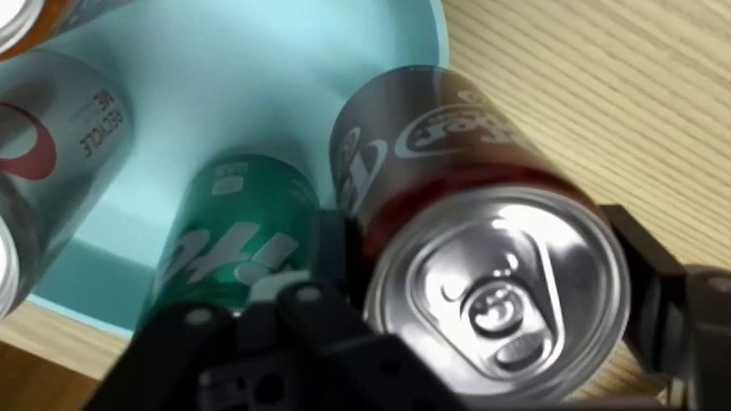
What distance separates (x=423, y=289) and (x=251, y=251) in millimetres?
88

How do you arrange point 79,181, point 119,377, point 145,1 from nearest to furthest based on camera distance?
1. point 119,377
2. point 79,181
3. point 145,1

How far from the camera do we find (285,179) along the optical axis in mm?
261

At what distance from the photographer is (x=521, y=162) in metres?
0.146

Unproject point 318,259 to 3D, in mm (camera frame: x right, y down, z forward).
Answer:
(-9, 11, 140)

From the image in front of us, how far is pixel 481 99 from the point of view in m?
0.189

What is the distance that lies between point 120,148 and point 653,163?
0.695ft

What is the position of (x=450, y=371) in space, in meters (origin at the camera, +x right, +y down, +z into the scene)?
(0.017, 0.034, 0.147)

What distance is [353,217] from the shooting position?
0.523ft

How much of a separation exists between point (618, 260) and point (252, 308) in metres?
0.073

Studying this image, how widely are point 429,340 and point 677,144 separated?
0.193 metres

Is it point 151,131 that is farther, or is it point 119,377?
point 151,131

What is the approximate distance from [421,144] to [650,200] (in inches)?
6.98

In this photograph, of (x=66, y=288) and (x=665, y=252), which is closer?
(x=665, y=252)

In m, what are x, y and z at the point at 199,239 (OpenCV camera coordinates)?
(-0.053, 0.011, 0.223)

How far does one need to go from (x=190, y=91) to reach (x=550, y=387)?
178 millimetres

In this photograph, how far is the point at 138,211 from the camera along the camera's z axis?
286mm

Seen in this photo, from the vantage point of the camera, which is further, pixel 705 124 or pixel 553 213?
pixel 705 124

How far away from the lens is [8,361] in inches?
46.82

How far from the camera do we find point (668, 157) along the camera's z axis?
11.57 inches

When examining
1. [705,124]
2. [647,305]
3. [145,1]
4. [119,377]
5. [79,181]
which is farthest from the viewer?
[705,124]

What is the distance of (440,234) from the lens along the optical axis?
0.140 meters

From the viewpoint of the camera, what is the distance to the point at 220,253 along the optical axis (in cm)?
21.5
